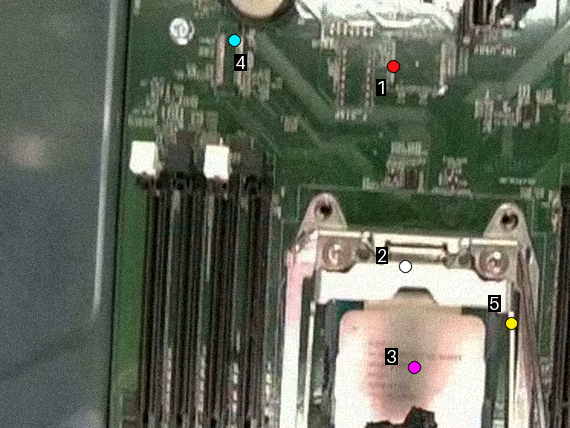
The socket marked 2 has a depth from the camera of 177 millimeters.
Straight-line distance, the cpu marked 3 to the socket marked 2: 30 millimeters.
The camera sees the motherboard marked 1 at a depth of 181 millimeters.
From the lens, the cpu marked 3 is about 175 millimeters away.
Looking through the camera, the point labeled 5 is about 175 millimeters away.
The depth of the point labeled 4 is 187 millimeters.
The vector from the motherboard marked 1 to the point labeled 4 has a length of 49 millimeters.
